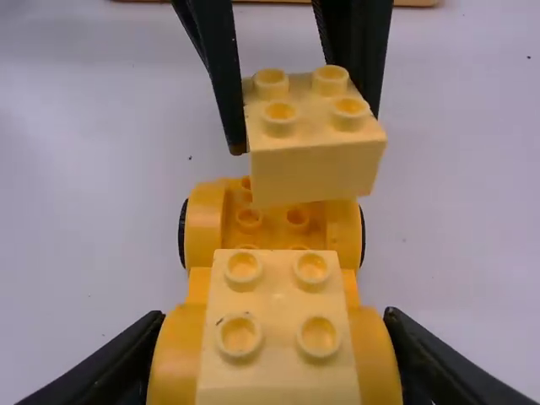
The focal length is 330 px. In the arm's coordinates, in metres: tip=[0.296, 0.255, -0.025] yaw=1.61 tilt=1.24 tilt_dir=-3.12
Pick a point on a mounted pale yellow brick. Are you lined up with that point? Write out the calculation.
Mounted pale yellow brick: at (278, 338)
Spot straight below the gripper: (273, 327)
Gap right in the picture ≈ -0.001 m
Gap up in the picture ≈ -0.013 m
Picture right, in the arm's axes = (cos(yaw), sin(yaw)) = (cos(1.61), sin(1.61)) = (-0.039, 0.999)
Picture up, in the arm's axes = (-sin(yaw), cos(yaw)) = (-0.999, -0.039)
Move = gap right × picture right + gap up × picture up = -0.001 × (-0.039, 0.999) + (-0.013) × (-0.999, -0.039) = (0.013, 0.000) m
Goal = tip + move = (0.296, 0.255) + (0.013, 0.000) = (0.309, 0.255) m
Distance to move = √(0.013² + 0.000²) = 0.013 m
Lined up (within 0.02 m)? 0.013 < 0.02, so yes
